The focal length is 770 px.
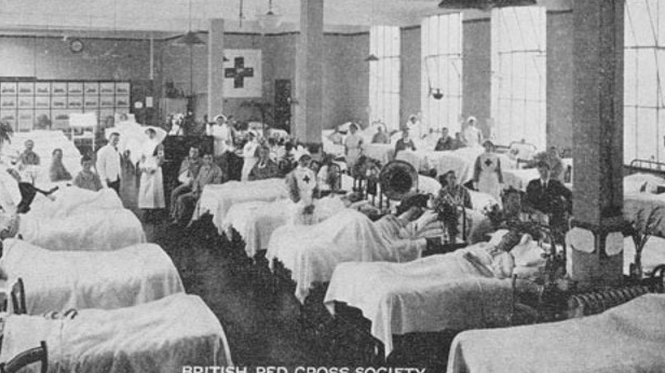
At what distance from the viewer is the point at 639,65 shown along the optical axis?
12785 mm

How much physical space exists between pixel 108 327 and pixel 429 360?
235 cm

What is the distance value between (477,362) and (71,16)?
58.6ft

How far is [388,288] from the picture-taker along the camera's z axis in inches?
222

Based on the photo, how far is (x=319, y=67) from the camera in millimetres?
13332

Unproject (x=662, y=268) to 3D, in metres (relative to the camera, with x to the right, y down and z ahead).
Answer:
(2.37, 0.59, 5.63)

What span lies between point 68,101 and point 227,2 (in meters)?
9.89

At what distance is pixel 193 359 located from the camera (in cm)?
469

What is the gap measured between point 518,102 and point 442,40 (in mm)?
3120

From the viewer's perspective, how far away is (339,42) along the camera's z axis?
22.2 metres

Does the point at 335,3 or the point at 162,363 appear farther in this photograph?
the point at 335,3

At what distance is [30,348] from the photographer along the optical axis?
447 centimetres

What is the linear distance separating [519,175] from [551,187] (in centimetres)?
329

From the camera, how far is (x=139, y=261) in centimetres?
651

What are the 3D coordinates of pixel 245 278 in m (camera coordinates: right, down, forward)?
(-0.96, 1.02, 8.46)

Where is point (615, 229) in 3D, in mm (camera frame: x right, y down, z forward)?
(2094, 314, 5777)

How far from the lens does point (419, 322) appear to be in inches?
222

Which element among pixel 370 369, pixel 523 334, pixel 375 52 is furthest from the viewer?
pixel 375 52

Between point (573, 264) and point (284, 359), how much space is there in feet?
7.63

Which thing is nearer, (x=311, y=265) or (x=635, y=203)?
(x=311, y=265)

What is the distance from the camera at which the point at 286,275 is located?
24.8ft

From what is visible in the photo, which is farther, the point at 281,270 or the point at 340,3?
the point at 340,3

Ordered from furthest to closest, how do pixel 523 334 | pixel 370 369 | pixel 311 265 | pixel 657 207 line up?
pixel 657 207, pixel 311 265, pixel 370 369, pixel 523 334
